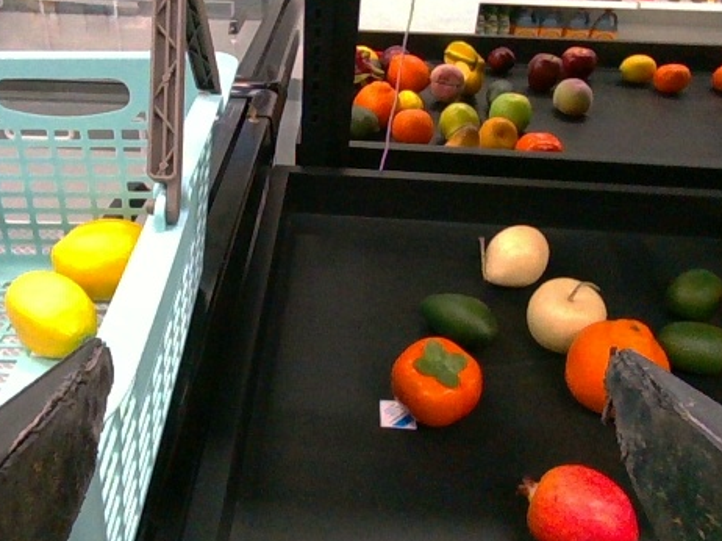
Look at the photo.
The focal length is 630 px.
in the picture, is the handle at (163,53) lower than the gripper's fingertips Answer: no
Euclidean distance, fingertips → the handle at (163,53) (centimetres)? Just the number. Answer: 19.7
